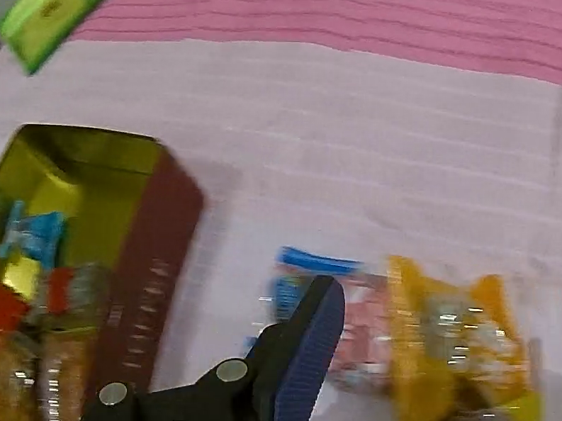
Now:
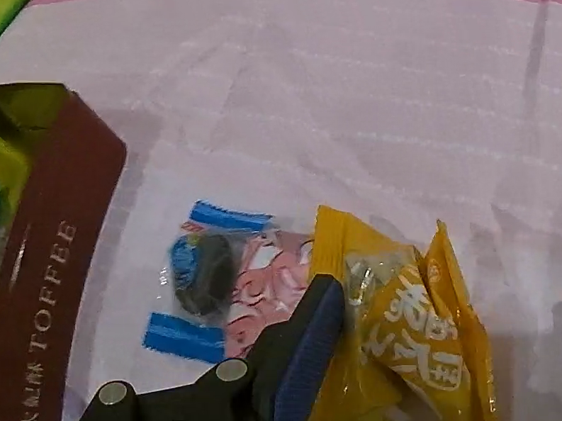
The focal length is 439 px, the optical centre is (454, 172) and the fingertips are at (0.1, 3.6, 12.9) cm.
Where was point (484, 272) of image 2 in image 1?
[525, 308]
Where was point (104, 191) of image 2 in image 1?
[188, 232]
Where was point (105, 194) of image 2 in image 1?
[188, 235]
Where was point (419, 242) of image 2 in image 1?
[473, 284]
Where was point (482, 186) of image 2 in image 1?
[520, 240]
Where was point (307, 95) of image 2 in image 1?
[372, 159]
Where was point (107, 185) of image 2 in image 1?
[191, 227]
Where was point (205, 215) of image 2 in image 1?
[295, 259]
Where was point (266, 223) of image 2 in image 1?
[354, 267]
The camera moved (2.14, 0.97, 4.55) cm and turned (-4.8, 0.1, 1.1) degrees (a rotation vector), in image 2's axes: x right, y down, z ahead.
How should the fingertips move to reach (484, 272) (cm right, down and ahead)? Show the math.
Match in image 1: (525, 308)
Lens distortion: small
Corrected for the turn = (525, 308) rotated by (4.8, -0.1, -1.1) degrees = (525, 267)
Disparity in x = 525 - 484 = 41 px
Pixels from centre = 525 - 454 = 71 px
Depth = (focal length × move right - pixels from centre × move ahead) / disparity = (439 × 2.14 - 71 × 4.55) / 41 = (939.46 - 323.05) / 41 = 616.41 / 41 = 15.0 cm
Right of the camera = (x - centre x) × depth / focal length = (484 - 454) × 15.0 / 439 = 1.0 cm
Down from the camera = (y - centre y) × depth / focal length = (272 - 172) × 15.0 / 439 = 3.4 cm
From the fingertips = (right, down, depth) - fingertips = (1.0, 3.4, 15.0) - (0.1, 3.6, 12.9) = (0.9, -0.2, 2.1) cm
Is that point where the fingertips would close? no
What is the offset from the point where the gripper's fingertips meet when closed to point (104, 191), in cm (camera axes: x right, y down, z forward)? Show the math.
Match in image 1: (188, 232)
Lens distortion: too large to triangulate
Depth by eye ≈ 15.6 cm
Right of the camera ≈ -16.3 cm
Down from the camera ≈ 0.8 cm
From the fingertips = (right, down, depth) - fingertips = (-16.3, 0.8, 15.6) - (0.1, 3.6, 12.9) = (-16.4, -2.8, 2.7) cm
Is that point where the fingertips would close? no
